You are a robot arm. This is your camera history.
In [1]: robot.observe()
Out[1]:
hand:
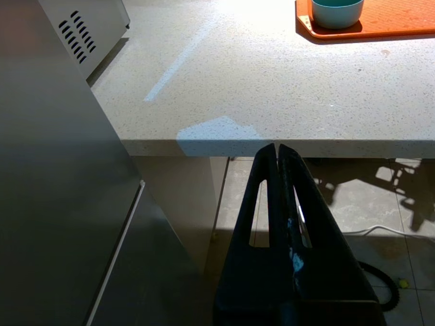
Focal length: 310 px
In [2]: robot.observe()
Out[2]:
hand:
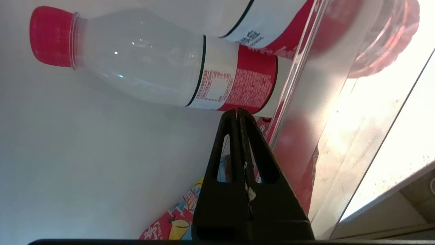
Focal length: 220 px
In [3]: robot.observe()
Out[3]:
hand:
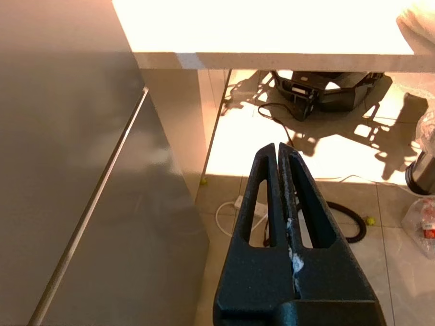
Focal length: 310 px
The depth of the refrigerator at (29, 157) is 336 mm.
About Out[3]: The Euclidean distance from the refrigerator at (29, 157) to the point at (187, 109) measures 785 mm.
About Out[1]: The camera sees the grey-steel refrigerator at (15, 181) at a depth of 278 mm.
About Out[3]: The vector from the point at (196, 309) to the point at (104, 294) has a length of 675 mm.
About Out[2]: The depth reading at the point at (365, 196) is 486 mm.
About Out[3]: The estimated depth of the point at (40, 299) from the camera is 351 mm.
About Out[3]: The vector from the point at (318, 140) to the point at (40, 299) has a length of 1307 mm.
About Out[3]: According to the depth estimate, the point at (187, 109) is 1094 mm from the camera.
